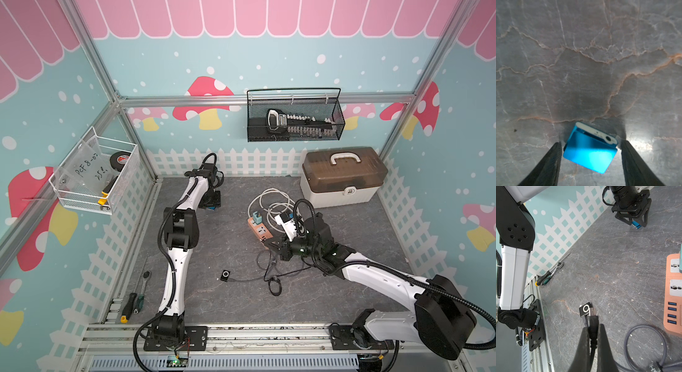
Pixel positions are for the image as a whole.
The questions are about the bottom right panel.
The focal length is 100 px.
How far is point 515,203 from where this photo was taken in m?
0.207

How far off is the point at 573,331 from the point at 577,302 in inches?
3.48

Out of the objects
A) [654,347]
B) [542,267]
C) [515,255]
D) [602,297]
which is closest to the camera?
[654,347]

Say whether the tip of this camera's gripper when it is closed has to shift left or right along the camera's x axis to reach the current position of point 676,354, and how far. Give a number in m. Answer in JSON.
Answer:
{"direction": "right", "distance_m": 0.152}

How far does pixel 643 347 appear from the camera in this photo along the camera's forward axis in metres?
0.212

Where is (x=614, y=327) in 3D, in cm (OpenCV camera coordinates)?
(6.3, 11.2, 26.2)

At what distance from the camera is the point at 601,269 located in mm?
381

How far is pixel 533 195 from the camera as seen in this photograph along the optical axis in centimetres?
22.1

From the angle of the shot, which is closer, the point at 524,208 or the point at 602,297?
the point at 524,208

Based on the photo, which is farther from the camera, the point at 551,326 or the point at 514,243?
the point at 551,326

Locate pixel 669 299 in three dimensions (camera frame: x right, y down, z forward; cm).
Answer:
(15.7, 3.7, 20.0)

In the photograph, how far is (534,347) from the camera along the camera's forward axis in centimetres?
36.4

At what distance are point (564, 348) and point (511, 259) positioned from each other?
26.7 cm

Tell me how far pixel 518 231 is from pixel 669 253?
1.227 feet

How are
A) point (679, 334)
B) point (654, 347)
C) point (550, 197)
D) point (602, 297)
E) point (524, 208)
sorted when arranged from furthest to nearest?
1. point (550, 197)
2. point (602, 297)
3. point (524, 208)
4. point (654, 347)
5. point (679, 334)

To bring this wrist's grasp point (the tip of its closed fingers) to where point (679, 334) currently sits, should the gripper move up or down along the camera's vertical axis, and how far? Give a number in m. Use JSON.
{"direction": "down", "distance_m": 0.041}

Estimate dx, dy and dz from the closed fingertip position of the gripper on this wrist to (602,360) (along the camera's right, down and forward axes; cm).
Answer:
(0.6, -0.5, -3.6)

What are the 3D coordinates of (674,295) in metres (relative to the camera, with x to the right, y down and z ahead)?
(0.165, 0.030, 0.199)

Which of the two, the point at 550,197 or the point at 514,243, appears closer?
the point at 514,243

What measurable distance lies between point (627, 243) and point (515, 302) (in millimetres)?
410

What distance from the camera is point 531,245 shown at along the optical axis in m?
0.253

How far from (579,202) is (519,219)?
0.478 m

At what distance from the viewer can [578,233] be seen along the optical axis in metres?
0.669

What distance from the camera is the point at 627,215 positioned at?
31.3 cm

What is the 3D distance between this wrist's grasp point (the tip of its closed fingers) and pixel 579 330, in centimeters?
23.5

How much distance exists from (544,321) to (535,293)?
0.199m

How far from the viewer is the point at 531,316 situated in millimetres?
394
